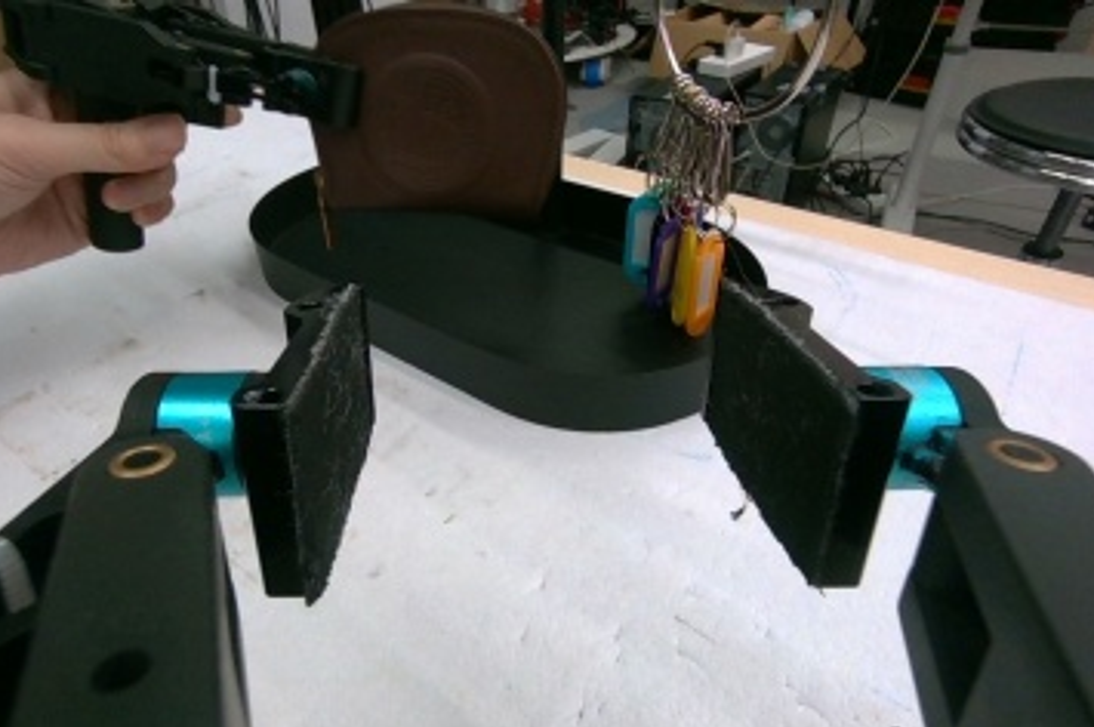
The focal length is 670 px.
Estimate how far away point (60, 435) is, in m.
0.289
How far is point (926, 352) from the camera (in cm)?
29.8
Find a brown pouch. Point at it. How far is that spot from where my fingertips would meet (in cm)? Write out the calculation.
Where the fingertips would meet: at (539, 420), depth ≈ 11.2 cm
Brown pouch: at (451, 143), depth ≈ 28.1 cm
Forward = object depth − fingertip depth = 28.1 − 11.2 = 16.9 cm
Right of the fingertips ≈ -2.3 cm
Down from the fingertips ≈ -10.4 cm
Straight-line distance = √(forward² + right² + down²) = √(16.9² + (-2.3)² + (-10.4)²) = 20.0 cm
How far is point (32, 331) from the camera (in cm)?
35.6
